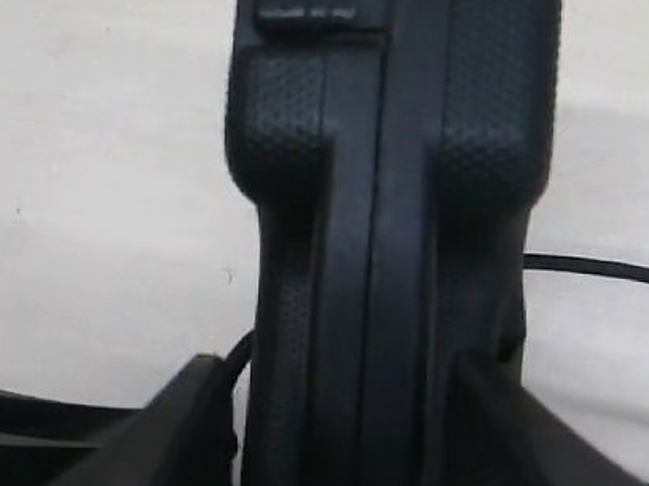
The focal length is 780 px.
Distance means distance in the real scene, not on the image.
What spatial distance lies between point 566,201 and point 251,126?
0.830 ft

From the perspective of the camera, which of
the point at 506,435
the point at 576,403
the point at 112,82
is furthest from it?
the point at 112,82

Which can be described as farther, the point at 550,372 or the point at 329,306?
the point at 550,372

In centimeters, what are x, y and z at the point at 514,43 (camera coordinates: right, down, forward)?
(2.6, -2.7, 10.7)

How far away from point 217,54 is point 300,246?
27.5 cm

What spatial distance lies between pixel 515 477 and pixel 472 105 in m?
0.048

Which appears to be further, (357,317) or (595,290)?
(595,290)

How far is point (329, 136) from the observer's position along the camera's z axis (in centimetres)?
10.5

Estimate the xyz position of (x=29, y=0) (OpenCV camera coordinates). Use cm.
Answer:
(-14.7, -12.1, 39.0)

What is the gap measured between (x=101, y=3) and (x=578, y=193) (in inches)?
9.50

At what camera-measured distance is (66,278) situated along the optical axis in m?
0.369

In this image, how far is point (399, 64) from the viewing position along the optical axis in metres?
0.106

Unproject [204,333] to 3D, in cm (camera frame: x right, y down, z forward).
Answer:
(-5.4, 4.1, 35.4)

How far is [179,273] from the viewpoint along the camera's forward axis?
360 millimetres

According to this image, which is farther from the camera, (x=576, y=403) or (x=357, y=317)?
(x=576, y=403)

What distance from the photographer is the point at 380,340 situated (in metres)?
0.102

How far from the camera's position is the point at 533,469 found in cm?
8.2

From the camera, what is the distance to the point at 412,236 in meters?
0.103

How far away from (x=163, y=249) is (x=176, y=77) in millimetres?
82

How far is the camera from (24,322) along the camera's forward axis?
370 millimetres

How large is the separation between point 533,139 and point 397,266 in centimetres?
2.6

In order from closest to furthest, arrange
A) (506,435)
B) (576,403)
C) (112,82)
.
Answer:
(506,435) < (576,403) < (112,82)

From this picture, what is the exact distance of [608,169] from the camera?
1.090 ft
